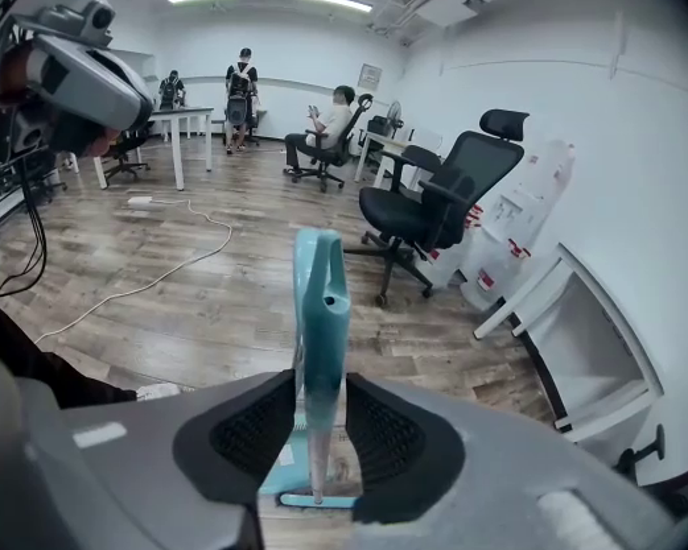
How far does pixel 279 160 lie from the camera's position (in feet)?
8.996

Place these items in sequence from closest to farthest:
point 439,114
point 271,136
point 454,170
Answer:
point 454,170
point 439,114
point 271,136

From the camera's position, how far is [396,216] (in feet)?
2.986

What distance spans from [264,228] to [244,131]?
2853mm

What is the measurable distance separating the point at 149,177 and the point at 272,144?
2747 mm

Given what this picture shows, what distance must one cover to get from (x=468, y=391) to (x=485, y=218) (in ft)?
4.162

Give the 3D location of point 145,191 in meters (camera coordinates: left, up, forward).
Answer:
(1.894, 0.838, 1.304)

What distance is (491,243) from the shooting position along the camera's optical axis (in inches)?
52.41

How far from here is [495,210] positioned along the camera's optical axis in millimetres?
1314

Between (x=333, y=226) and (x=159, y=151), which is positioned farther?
(x=159, y=151)

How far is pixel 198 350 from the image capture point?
0.628m

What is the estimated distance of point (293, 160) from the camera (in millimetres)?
2141

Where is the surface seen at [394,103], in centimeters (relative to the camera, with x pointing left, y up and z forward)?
(-93.7, 295.3, 281.8)

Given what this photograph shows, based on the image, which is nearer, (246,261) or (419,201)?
(246,261)

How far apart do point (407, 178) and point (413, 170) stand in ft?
0.638

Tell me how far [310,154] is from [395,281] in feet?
5.508

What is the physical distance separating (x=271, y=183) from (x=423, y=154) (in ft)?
5.016

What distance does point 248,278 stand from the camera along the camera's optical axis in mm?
965

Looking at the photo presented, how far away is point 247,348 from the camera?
0.707 meters

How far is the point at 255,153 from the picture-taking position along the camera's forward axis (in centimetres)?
280.2

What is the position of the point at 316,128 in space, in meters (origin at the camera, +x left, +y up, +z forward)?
(0.251, 1.506, 1.763)

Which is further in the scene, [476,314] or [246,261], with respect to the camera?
[476,314]

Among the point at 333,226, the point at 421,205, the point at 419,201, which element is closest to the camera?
the point at 421,205
